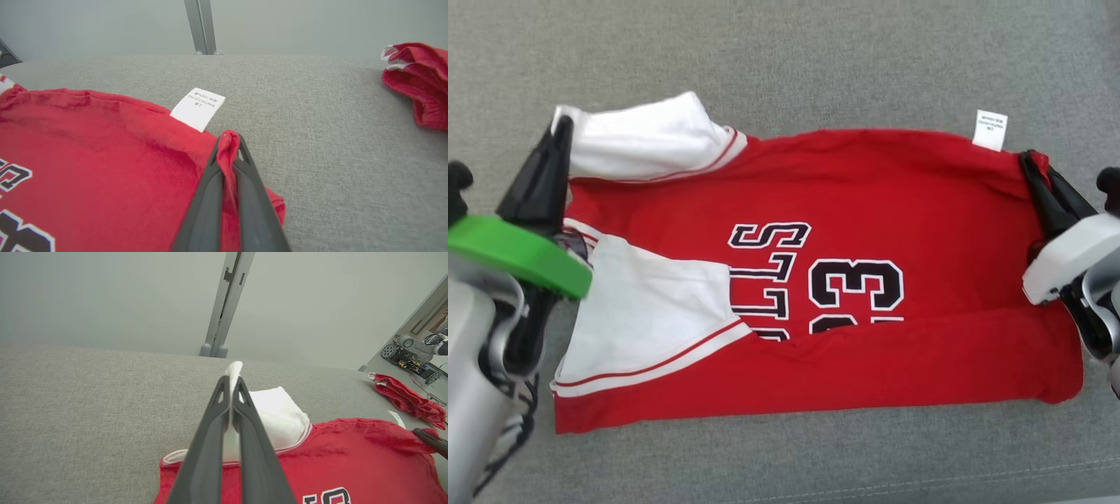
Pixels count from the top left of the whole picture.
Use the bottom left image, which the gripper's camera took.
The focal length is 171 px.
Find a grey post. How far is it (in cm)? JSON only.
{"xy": [227, 304], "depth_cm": 57.2}
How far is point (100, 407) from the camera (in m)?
0.194
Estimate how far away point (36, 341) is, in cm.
49.0
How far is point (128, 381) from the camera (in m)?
0.237
